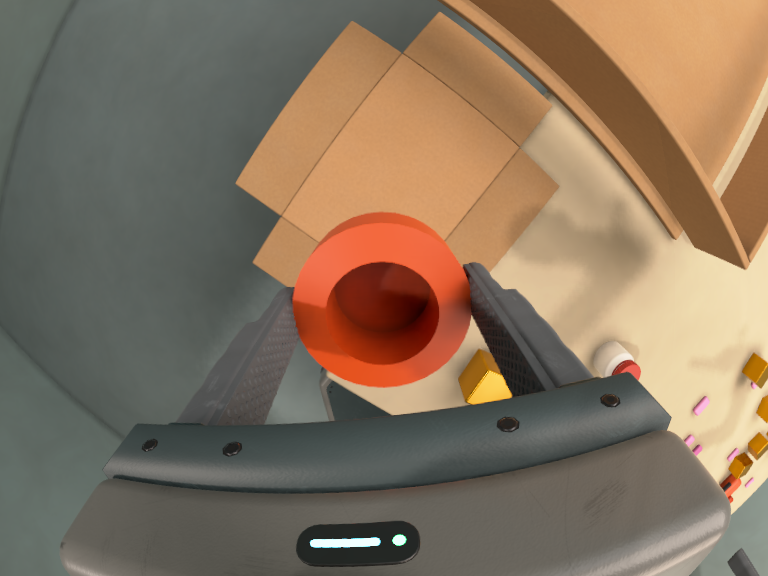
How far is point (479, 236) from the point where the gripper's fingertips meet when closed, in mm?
376

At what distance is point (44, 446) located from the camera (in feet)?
4.117

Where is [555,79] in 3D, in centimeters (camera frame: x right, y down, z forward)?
(25.6, -31.1, 45.2)

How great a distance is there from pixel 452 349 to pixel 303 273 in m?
0.089

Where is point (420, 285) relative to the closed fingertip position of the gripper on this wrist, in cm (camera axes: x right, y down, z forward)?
(2.3, -0.5, 1.3)

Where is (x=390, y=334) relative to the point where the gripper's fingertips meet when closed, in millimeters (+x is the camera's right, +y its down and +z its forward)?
(5, 25, 21)

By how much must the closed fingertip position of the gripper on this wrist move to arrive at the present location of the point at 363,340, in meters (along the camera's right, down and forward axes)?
(-0.011, 0.027, 0.010)

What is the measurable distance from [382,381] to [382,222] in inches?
3.50

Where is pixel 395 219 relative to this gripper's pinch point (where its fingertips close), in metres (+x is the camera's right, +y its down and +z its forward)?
(0.007, -0.038, -0.023)

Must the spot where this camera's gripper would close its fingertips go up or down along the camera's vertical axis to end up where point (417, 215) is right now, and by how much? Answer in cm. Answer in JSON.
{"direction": "up", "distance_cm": 11.0}

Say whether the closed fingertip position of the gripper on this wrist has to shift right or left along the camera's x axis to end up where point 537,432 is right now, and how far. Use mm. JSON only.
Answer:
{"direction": "right", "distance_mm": 31}

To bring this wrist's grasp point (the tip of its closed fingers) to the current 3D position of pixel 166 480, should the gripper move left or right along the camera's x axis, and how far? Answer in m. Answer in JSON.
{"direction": "left", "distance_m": 0.045}

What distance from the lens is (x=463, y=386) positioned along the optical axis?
60.5 cm

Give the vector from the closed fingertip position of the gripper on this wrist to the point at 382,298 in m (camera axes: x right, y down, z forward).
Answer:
(0.000, 0.003, 0.016)

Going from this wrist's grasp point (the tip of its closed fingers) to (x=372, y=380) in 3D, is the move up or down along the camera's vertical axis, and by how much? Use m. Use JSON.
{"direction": "down", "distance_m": 0.048}

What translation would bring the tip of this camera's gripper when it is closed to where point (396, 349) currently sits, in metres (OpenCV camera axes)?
(0.008, 0.031, 0.002)

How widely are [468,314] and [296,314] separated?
3.55 inches

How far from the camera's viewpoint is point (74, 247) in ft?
4.262

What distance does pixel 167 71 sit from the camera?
1.068 metres

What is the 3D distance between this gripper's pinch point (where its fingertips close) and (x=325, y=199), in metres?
0.355
